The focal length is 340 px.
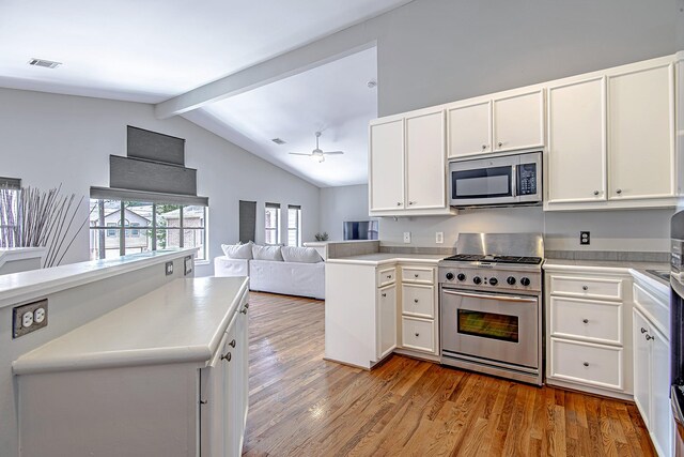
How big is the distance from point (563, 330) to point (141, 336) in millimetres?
2549

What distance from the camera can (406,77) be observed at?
139 inches

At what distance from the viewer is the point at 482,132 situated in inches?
111

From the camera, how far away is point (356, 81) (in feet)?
16.8

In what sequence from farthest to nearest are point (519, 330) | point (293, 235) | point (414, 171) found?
point (293, 235) → point (414, 171) → point (519, 330)

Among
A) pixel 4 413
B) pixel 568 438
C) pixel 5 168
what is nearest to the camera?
pixel 4 413

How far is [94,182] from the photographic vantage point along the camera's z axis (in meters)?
5.62

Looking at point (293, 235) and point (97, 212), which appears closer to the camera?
point (97, 212)

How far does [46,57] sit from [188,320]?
4543 mm

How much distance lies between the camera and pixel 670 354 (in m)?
1.26

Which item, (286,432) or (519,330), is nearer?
(286,432)

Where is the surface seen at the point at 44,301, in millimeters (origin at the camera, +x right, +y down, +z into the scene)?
(-875, 214, 996)

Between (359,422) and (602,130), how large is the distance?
2559 millimetres

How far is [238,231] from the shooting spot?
8156 mm

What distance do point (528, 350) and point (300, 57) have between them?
157 inches

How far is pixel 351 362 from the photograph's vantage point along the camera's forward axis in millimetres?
2887

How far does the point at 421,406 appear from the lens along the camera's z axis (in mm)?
2229

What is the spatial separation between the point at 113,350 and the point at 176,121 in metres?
6.97

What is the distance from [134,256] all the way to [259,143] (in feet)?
21.6

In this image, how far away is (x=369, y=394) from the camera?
94.1 inches

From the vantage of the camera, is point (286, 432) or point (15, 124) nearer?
point (286, 432)

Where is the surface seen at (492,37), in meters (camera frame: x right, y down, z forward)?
(1.37, -1.73, 3.09)

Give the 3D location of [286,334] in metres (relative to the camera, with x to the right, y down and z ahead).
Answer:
(-0.61, 1.18, 3.77)
